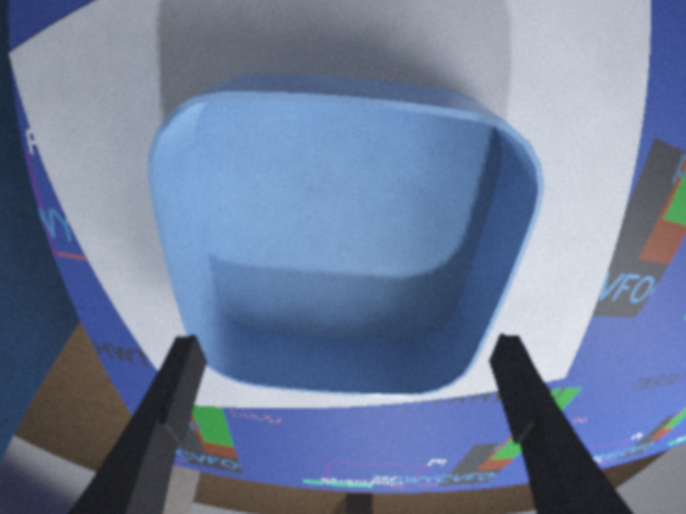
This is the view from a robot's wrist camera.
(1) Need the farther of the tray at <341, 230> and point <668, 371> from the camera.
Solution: Point <668, 371> is more distant.
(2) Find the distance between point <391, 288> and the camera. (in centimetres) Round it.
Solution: About 22 centimetres from the camera.
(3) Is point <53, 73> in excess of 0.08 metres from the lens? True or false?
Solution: true
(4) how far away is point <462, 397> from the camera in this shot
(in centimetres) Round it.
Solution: Roughly 30 centimetres.
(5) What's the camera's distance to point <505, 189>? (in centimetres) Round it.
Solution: The camera is 16 centimetres from point <505, 189>.
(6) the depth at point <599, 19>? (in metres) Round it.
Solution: Point <599, 19> sits about 0.12 metres away.
